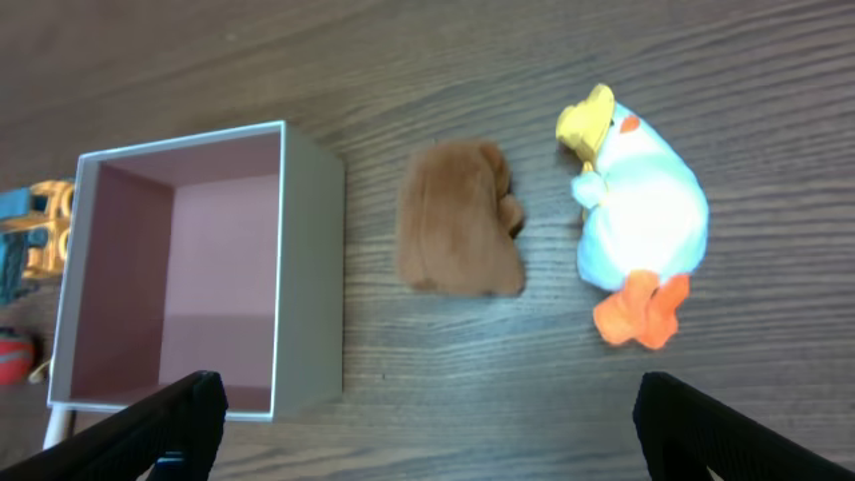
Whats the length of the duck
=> 15.7 centimetres
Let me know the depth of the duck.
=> 23.8 centimetres
